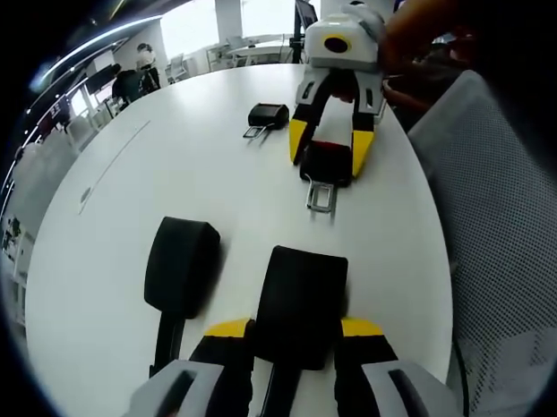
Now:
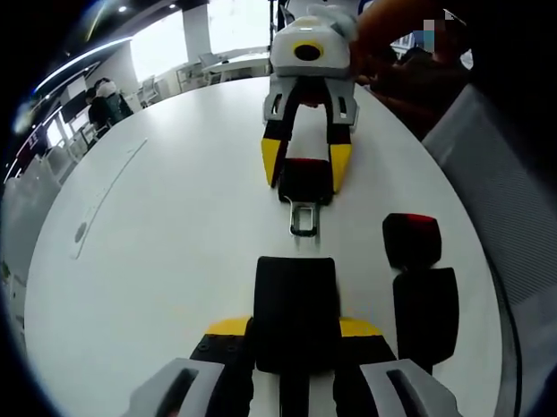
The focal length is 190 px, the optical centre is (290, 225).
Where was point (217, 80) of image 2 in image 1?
[242, 63]
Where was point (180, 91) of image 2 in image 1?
[209, 70]
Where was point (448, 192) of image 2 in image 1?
[417, 188]
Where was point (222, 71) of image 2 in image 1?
[248, 55]
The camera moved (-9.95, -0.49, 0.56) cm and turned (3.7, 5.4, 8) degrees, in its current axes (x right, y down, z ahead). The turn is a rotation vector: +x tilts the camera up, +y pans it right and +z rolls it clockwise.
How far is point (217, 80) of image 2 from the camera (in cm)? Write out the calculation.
Same point in image 1: (242, 63)
Lens distortion: too large to triangulate
Depth ~ 172.9 cm
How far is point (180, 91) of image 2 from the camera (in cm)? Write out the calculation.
Same point in image 1: (209, 70)
Lens distortion: too large to triangulate
Depth ~ 300.7 cm
